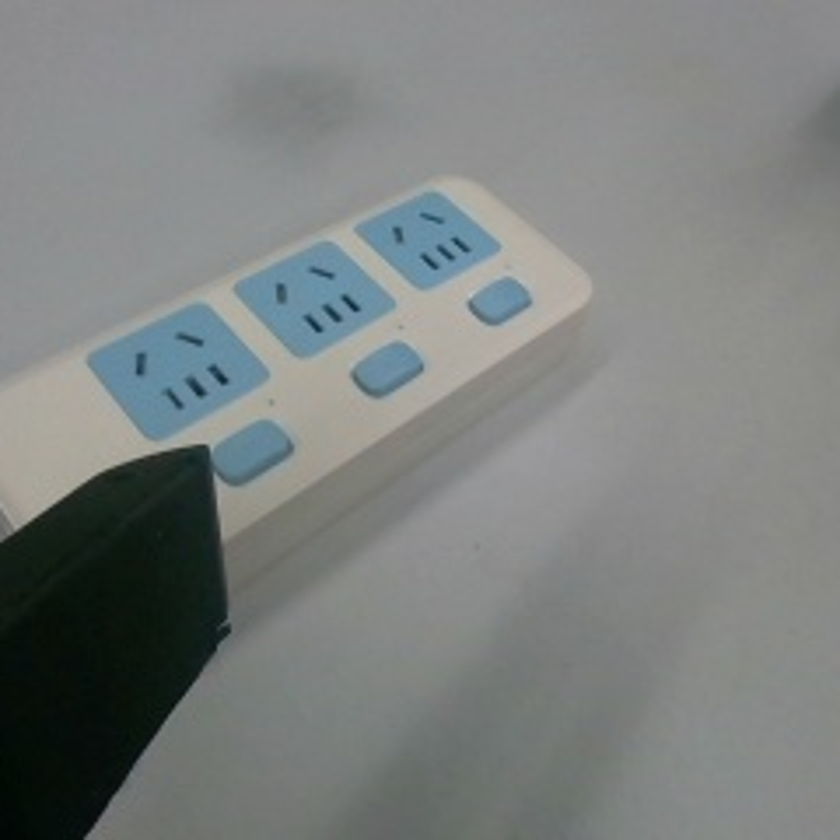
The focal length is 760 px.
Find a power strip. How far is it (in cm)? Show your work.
Position in the image: (337, 355)
Edge pixels: (233, 275), (345, 509)
Size in pixels = √((345 - 233)² + (509 - 275)²) = 259 px
Actual size ≈ 7.4 cm
Depth = focal length · actual size / size in pixels = 760 · 7.4 / 259 = 21.7 cm
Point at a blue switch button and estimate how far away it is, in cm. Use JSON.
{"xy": [502, 299], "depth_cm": 22.5}
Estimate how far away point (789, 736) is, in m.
0.20
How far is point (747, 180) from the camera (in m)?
0.33
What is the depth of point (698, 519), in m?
0.23
